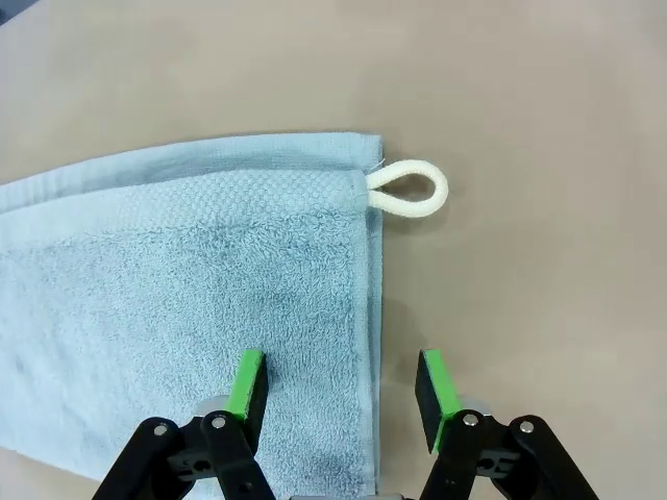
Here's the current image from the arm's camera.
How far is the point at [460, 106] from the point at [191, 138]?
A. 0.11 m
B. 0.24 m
A. 0.11 m
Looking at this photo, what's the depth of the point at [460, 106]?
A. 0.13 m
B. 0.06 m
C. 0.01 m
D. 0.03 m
A. 0.13 m
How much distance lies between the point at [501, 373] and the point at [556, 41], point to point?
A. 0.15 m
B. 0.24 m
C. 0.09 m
A. 0.15 m
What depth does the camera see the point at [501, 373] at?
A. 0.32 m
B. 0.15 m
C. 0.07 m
B. 0.15 m
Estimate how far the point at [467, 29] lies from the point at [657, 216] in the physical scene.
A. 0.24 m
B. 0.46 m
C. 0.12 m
C. 0.12 m
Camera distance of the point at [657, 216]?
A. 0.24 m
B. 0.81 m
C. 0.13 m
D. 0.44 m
C. 0.13 m
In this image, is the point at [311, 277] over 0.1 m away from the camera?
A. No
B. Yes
B. Yes
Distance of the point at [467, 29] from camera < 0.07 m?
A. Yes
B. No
B. No
